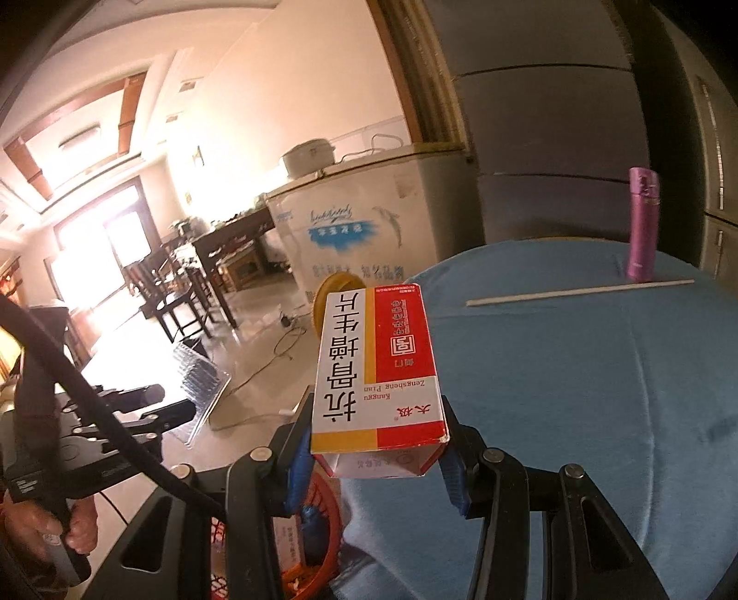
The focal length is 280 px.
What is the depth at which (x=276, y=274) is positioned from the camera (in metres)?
3.092

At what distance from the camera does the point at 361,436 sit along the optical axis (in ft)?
0.286

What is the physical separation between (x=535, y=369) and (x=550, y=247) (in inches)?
17.81

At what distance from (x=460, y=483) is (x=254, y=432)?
1257 millimetres

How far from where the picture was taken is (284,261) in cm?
298.1

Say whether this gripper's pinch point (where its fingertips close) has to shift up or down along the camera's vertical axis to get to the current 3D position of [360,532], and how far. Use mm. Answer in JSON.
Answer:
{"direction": "down", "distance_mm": 143}

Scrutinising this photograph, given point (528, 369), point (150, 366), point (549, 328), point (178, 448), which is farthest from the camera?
point (150, 366)

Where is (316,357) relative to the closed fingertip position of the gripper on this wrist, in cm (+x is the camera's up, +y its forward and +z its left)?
(-14.2, 136.7, 30.2)

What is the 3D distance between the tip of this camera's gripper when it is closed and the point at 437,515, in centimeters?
14.7

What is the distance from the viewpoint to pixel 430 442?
0.272 feet

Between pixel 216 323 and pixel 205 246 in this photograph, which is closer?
pixel 205 246

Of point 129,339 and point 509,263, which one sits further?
point 129,339

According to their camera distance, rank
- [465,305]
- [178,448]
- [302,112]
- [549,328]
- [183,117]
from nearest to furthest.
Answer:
[549,328] → [465,305] → [178,448] → [302,112] → [183,117]

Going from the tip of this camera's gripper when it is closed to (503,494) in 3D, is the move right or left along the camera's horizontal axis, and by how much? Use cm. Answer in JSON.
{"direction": "right", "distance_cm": 3.2}

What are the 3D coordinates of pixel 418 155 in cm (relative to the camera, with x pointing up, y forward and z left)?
(62.2, 90.2, -17.0)

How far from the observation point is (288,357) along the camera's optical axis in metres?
1.560

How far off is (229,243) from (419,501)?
2345mm

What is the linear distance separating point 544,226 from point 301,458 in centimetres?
91.2

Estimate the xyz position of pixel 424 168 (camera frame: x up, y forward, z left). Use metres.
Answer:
(0.587, 0.940, -0.196)

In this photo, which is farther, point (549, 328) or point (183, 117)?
point (183, 117)

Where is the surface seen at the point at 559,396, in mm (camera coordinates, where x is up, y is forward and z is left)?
(-78, 252, -204)

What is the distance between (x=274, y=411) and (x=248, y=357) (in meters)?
0.617

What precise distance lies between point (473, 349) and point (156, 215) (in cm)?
545.9

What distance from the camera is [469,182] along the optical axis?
1.271 metres

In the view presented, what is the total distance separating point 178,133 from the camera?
112.57 inches

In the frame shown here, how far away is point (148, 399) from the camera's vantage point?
0.175m

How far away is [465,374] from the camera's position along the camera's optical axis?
1.062 ft
